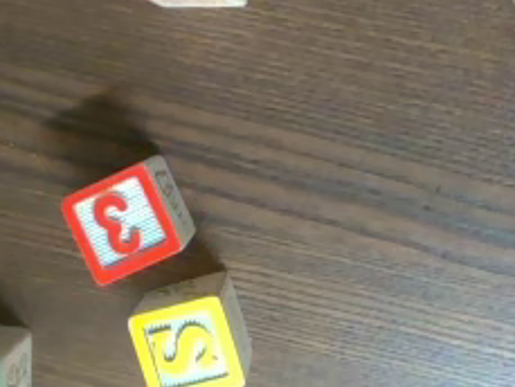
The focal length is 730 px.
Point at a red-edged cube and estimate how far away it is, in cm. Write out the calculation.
Location: (129, 217)
Edges: (110, 179), (149, 265)
Size in pixels = √((149 - 110)² + (265 - 179)²) = 94 px
Real size ≈ 2.9 cm
Depth = focal length × real size / size in pixels = 730 × 2.9 / 94 = 22.5 cm
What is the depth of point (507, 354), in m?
0.24
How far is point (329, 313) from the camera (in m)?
0.25
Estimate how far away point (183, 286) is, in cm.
24.6
